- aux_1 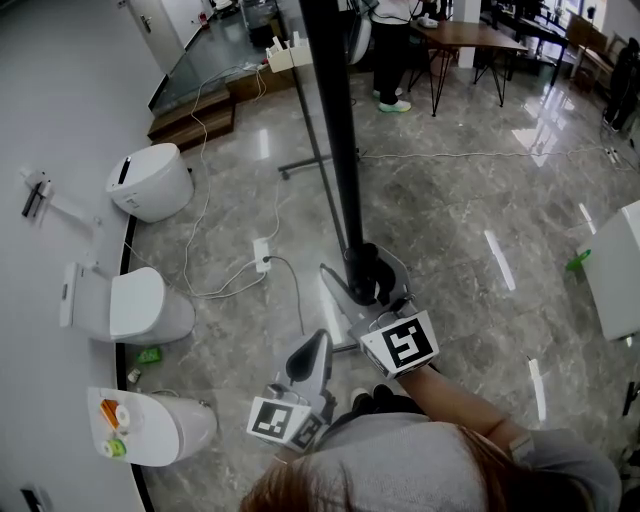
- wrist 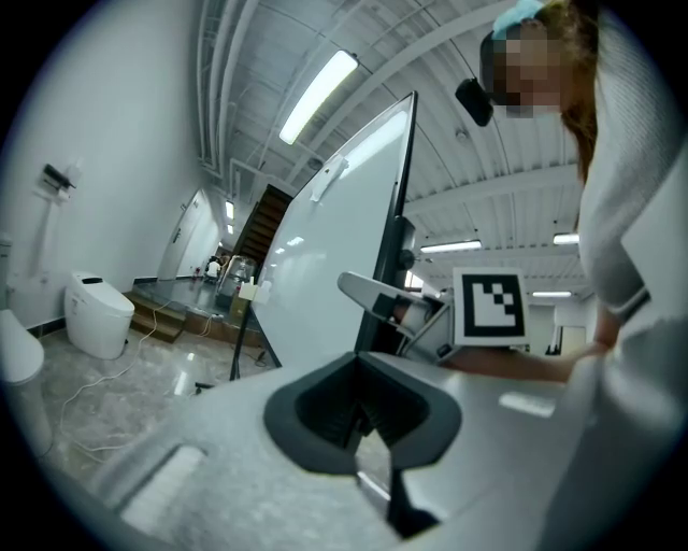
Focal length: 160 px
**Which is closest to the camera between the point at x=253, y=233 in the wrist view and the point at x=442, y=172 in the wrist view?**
It's the point at x=442, y=172 in the wrist view.

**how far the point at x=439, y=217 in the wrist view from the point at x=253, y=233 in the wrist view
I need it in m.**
That's roughly 3.72 metres.

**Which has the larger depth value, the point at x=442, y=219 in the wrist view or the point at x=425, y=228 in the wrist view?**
The point at x=425, y=228 in the wrist view, by depth.

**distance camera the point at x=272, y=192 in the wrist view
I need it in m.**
I'd estimate 2.65 metres.

